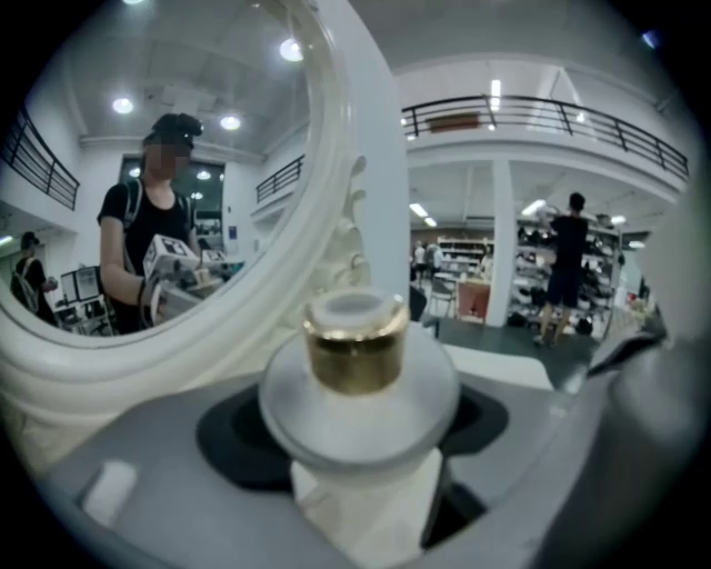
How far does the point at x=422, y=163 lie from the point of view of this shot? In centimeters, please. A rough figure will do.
221 cm
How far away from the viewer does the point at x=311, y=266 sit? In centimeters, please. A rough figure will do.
19 cm
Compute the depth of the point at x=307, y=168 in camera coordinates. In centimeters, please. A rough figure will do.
21 cm
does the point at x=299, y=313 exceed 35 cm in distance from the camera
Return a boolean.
false
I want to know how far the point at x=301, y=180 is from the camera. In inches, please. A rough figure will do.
8 in
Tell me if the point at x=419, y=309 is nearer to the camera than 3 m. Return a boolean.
true
